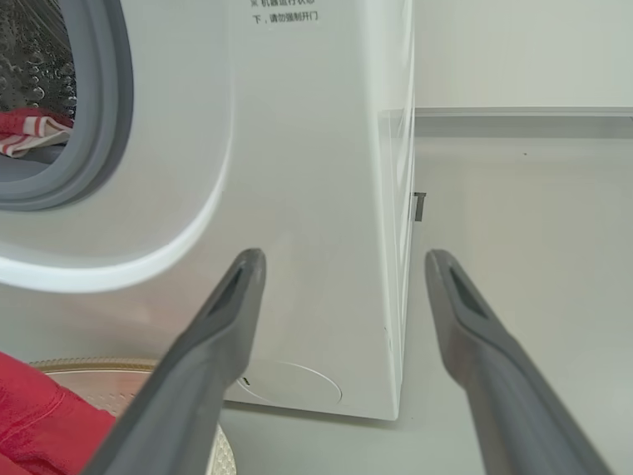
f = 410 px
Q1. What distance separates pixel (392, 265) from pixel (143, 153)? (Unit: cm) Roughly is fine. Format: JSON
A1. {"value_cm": 17}

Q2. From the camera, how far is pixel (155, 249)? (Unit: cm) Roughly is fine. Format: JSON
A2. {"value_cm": 30}

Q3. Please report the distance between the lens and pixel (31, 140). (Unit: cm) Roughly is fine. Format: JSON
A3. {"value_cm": 33}

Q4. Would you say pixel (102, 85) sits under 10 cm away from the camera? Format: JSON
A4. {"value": false}

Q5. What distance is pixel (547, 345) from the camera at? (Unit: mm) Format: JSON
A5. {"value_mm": 462}

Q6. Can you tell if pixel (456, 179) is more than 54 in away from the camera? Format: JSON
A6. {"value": false}

